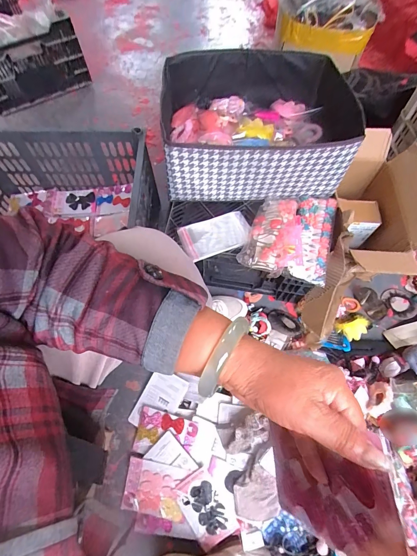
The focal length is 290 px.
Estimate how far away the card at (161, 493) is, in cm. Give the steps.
Edge pixels: (122, 499), (182, 515)
Real size: about 13.1 cm
Size in the image = sqrt((182 - 122)^2 + (515 - 499)^2) = 62 px
Depth = focal length * real size / size in the image = 290 * 13.1 / 62 = 61.3 cm
